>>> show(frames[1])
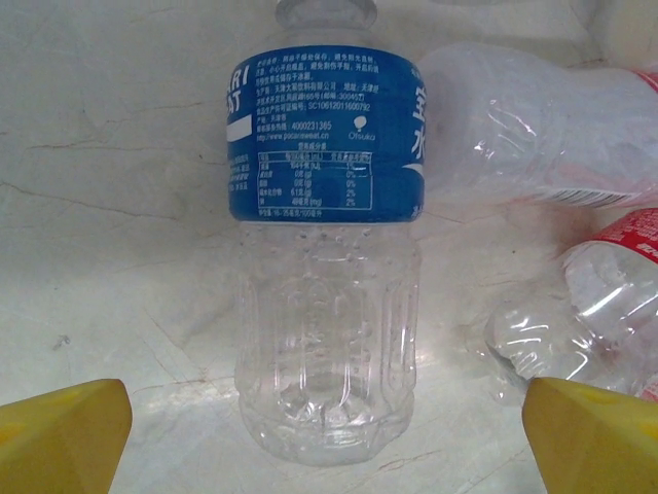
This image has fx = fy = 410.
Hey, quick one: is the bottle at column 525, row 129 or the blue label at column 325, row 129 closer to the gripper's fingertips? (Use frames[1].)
the blue label
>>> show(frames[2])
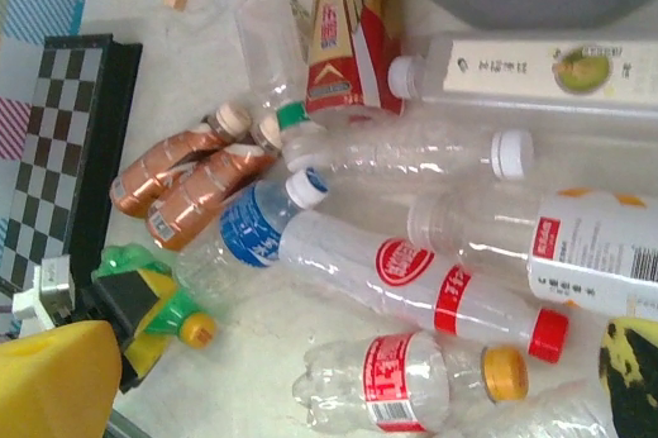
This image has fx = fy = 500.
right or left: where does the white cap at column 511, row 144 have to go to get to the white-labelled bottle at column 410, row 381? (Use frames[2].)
left
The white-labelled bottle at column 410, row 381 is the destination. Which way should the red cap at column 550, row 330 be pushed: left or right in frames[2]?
left
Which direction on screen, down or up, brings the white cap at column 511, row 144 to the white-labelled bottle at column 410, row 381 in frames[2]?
down
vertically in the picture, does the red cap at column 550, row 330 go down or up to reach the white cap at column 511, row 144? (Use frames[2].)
up
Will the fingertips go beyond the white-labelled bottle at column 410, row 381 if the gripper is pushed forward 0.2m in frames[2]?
yep
